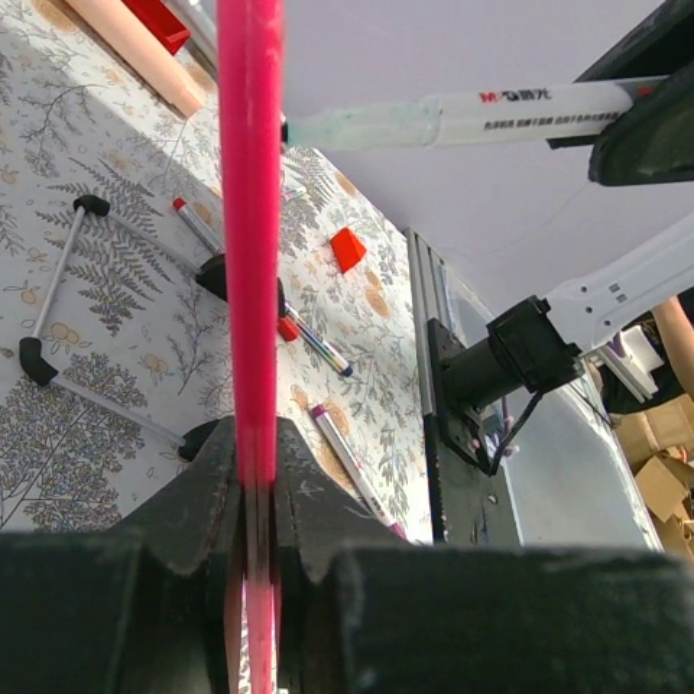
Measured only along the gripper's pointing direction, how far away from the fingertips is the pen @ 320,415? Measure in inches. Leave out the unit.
7.1
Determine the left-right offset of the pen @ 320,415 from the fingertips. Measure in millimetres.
42 to the right
